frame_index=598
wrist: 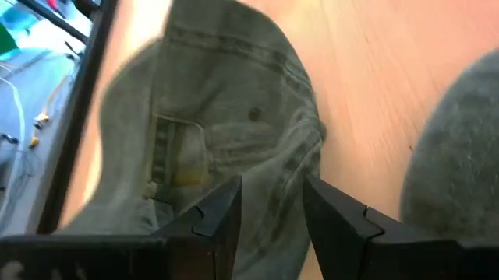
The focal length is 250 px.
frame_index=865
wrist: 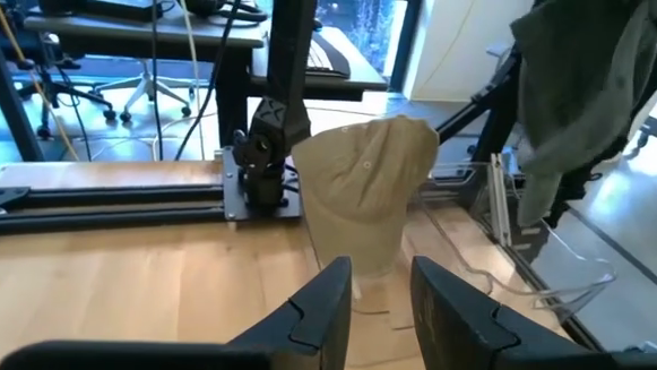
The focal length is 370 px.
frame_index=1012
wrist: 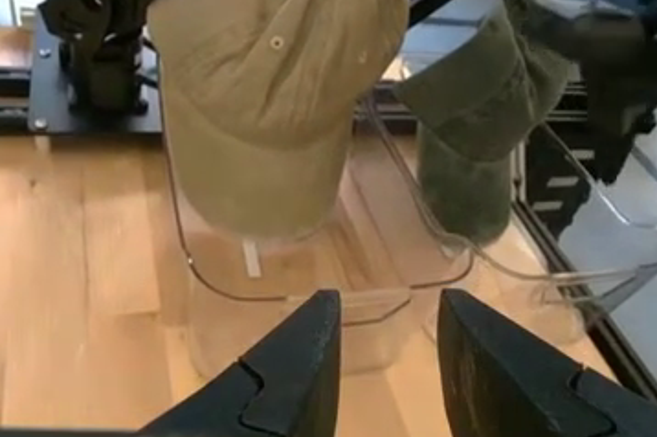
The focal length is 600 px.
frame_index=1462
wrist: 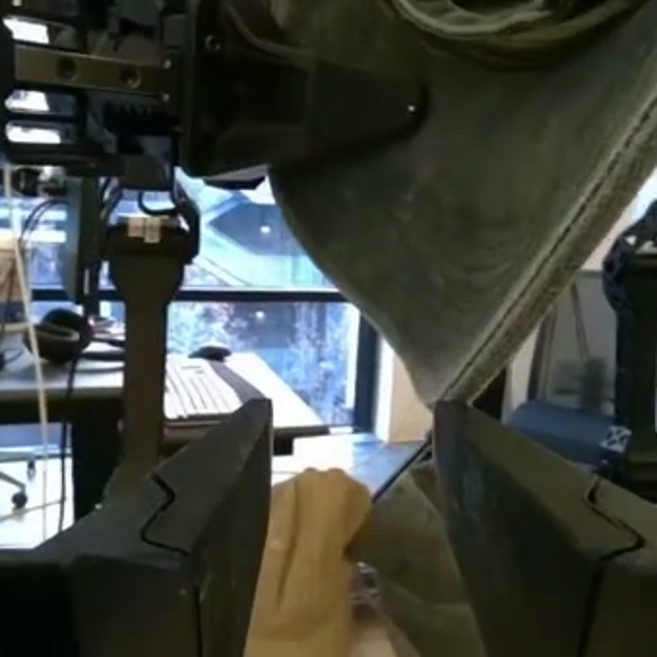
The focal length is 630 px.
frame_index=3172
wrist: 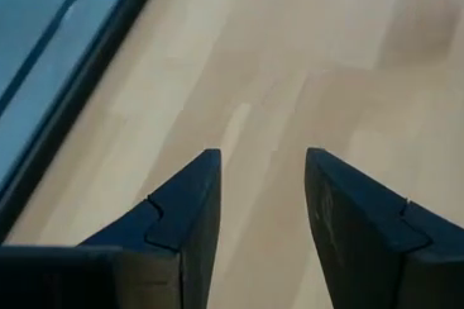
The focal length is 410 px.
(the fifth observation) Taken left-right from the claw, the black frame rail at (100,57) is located 13.5 cm left.
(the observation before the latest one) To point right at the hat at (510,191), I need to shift 4.0 cm right and 3.2 cm up.
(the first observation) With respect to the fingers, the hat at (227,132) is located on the left.
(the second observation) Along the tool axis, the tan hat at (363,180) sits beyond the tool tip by 33.1 cm.
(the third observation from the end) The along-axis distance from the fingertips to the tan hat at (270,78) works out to 31.4 cm.
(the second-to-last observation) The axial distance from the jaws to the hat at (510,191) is 5.5 cm.
